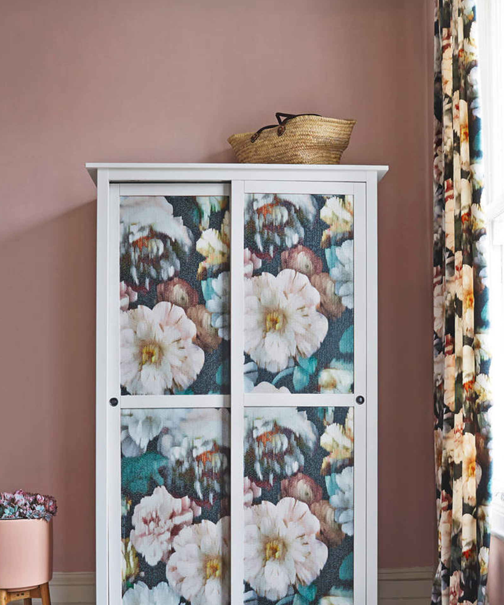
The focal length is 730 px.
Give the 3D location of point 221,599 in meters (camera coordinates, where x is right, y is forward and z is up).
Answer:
(-0.11, 2.67, -1.11)

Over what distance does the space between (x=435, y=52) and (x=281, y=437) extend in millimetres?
1608

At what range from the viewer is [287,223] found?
2.76 metres

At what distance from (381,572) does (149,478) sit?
1.15 metres

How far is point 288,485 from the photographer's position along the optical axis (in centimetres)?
270

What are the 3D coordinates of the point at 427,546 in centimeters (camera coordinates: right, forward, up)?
(78, 315, -107)

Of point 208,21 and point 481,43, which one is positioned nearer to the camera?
point 481,43

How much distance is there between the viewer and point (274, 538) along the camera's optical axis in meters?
2.68

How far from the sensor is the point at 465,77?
2.46 m

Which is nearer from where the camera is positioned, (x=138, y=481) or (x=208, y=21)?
(x=138, y=481)

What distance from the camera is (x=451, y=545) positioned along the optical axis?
2.53 m

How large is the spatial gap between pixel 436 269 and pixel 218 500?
1205mm

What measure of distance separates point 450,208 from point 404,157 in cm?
73

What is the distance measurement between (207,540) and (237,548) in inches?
4.7

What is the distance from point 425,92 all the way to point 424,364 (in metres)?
1.21

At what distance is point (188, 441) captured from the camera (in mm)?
2721

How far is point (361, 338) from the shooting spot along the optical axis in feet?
9.00

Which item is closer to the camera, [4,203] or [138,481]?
[138,481]

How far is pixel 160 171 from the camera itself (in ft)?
8.97

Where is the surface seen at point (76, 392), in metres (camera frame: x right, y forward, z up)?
(-0.77, 3.17, -0.39)

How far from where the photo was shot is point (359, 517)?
2.69 meters
